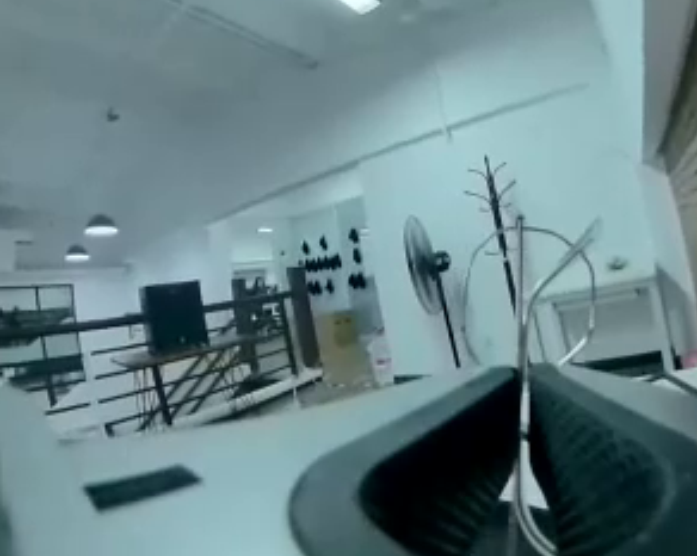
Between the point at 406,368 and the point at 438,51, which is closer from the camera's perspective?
the point at 438,51

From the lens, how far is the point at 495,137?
8.249 feet

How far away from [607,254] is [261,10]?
3.56 metres

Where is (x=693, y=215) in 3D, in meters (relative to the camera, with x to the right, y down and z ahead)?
(1.466, -0.198, 1.067)

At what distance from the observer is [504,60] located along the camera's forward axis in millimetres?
2360

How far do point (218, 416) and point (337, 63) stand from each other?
3.71m

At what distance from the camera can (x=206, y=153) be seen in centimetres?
545.5

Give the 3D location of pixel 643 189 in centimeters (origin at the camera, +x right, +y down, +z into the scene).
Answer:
(183.2, -49.9, 171.3)

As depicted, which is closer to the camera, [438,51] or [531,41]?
[531,41]

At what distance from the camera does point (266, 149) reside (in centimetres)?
455.6

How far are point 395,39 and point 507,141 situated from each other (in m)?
1.72

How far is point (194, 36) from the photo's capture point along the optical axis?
10.600 feet

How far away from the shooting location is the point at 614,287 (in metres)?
1.67

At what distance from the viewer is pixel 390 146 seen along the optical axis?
10.727 ft

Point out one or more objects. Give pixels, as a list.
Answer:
- glasses (521,535)

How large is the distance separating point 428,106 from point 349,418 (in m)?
3.30

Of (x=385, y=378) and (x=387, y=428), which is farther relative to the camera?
(x=385, y=378)

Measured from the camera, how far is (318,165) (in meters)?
3.95
